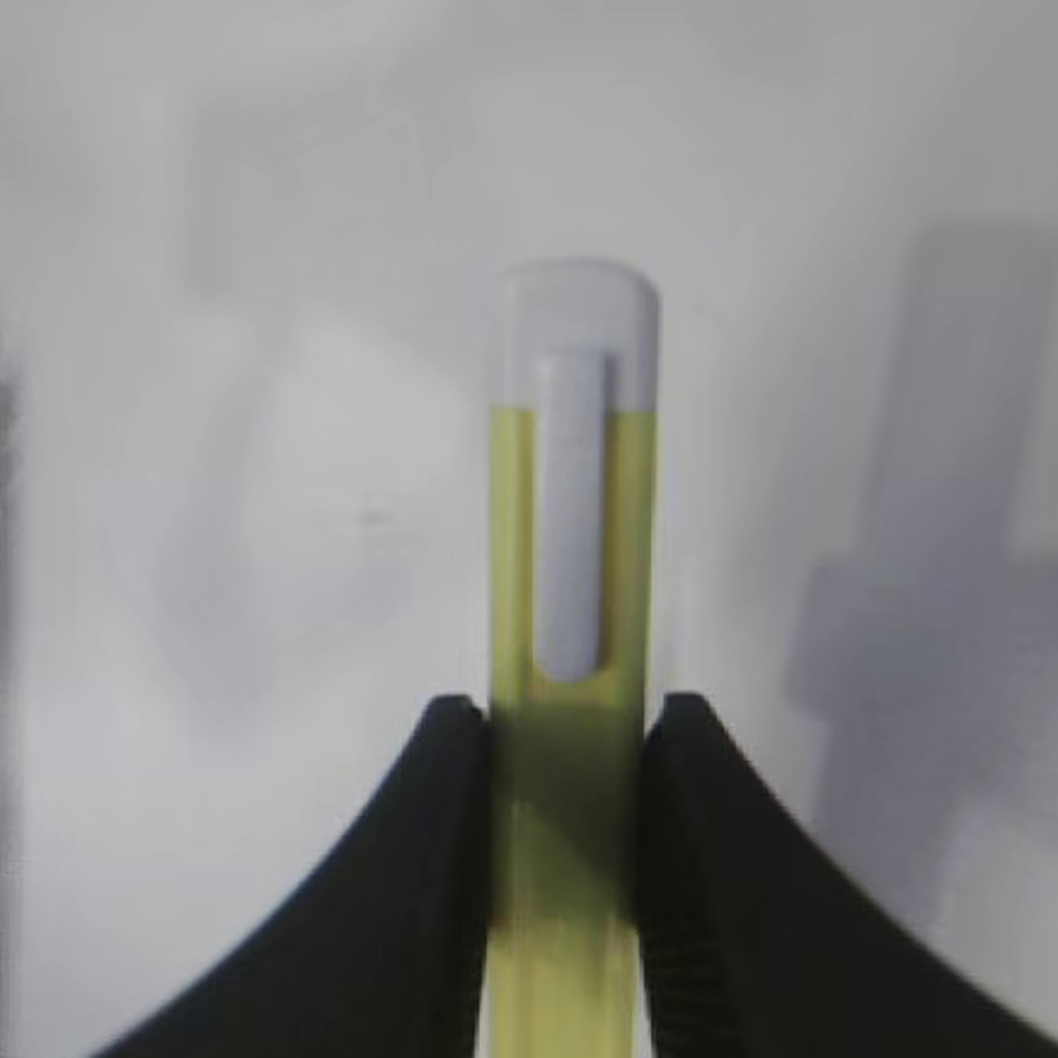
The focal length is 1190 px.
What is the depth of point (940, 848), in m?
0.161
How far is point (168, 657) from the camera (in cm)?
17.7
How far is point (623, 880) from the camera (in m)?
0.108
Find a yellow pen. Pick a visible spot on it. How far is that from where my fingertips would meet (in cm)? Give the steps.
Where the fingertips would meet: pixel (559, 729), depth ≈ 12.1 cm
Yellow pen: pixel (575, 412), depth ≈ 10.4 cm
Forward = object depth − fingertip depth = 10.4 − 12.1 = -1.7 cm
Right of the fingertips ≈ 0.2 cm
Down from the fingertips ≈ -3.1 cm
Distance = √(forward² + right² + down²) = √((-1.7)² + 0.2² + (-3.1)²) = 3.5 cm
